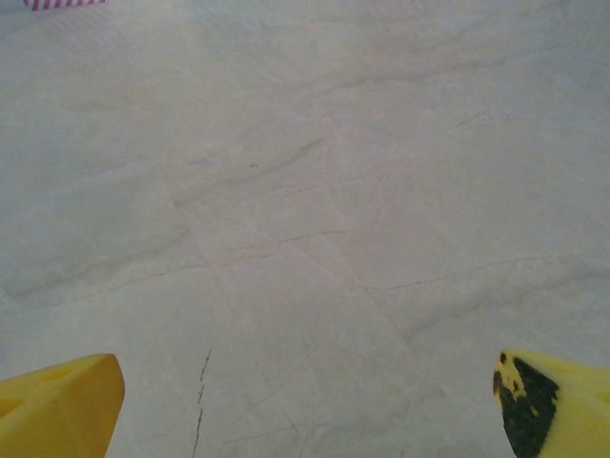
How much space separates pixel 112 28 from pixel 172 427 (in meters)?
0.362

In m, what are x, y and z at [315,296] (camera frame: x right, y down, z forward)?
(0.007, 0.029, 0.167)

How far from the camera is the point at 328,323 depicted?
0.159 meters

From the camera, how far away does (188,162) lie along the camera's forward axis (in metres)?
0.227

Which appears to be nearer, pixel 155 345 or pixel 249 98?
pixel 155 345

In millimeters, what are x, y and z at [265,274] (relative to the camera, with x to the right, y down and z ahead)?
(-16, 21, 176)

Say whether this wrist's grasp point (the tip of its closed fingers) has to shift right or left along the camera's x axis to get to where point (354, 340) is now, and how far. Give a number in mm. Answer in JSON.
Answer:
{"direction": "right", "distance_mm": 20}

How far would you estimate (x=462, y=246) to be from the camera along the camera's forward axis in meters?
0.175

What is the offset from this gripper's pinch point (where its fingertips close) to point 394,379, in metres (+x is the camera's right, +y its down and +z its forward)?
(0.034, 0.022, 0.050)

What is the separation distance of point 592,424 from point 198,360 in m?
0.132

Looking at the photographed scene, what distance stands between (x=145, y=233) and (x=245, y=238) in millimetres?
55

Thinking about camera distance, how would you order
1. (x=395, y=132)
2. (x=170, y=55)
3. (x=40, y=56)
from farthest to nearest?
(x=40, y=56) → (x=170, y=55) → (x=395, y=132)

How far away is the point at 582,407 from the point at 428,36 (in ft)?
0.946

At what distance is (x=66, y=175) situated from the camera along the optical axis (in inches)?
9.13

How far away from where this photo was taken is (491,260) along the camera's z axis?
0.169 metres

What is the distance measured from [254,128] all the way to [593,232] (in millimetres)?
191

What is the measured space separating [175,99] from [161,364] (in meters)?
0.191

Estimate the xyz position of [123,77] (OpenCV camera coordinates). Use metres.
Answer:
(-0.140, -0.121, 0.294)

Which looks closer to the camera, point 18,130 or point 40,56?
point 18,130

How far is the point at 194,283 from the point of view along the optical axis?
0.177m

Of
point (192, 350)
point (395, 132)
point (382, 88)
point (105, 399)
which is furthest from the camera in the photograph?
point (382, 88)

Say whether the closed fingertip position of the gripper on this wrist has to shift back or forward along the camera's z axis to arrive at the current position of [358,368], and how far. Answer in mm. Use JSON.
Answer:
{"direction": "forward", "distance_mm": 54}

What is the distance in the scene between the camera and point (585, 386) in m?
0.070

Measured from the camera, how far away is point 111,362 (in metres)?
0.090

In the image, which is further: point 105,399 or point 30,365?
point 30,365

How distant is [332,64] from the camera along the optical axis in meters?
0.276

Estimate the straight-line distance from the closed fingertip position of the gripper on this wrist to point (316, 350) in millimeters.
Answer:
62
